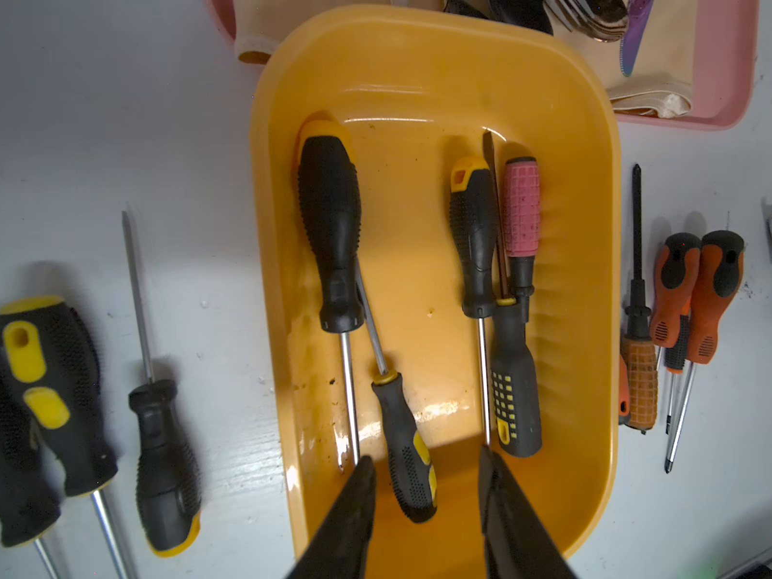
Seen from the wrist camera, the mustard-yellow storage box at (594, 251) is offset from the fingertips by 8.6 centimetres right.
The TCP, moving up or down in the tool frame to center on the mustard-yellow storage box at (594, 251), needs to go 2.6 centimetres up.
The mustard-yellow storage box at (594, 251) lies ahead of the gripper tips, along the gripper axis, by 9.5 centimetres.
